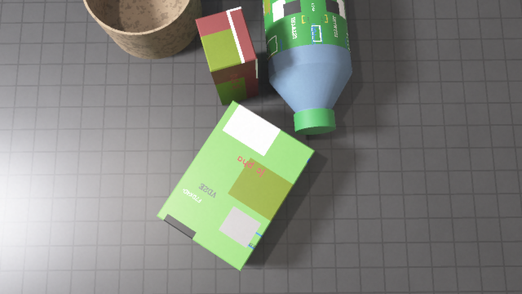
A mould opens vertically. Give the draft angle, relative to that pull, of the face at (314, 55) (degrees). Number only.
90
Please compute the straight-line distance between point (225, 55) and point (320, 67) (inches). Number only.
2.7
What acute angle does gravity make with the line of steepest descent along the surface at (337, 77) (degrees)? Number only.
39
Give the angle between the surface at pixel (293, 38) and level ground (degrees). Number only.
25
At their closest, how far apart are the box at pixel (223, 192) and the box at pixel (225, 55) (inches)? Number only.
0.3
